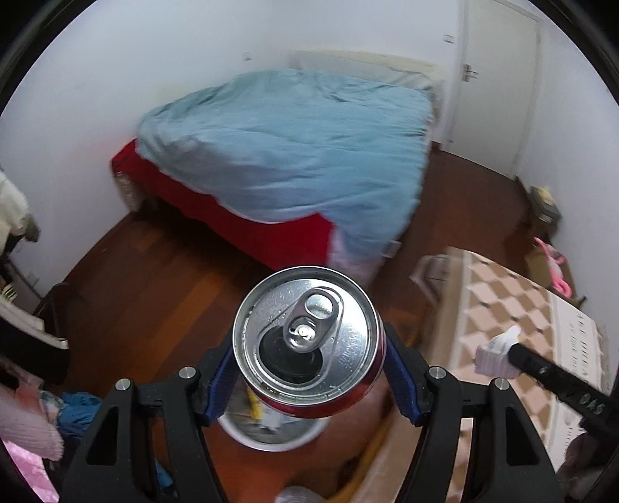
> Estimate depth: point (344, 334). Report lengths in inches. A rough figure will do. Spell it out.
three inches
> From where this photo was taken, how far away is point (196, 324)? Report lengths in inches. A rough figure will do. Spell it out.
thirty-two inches
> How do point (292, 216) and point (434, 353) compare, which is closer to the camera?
point (434, 353)
